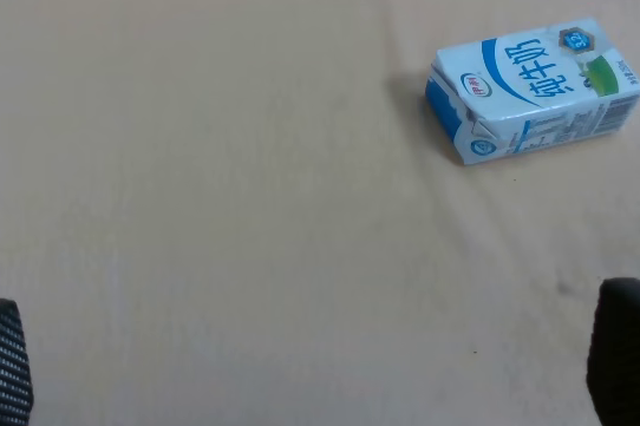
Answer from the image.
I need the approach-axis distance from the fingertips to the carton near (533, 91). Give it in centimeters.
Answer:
30.5 cm
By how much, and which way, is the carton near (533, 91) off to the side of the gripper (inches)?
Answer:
right: 5.6 in
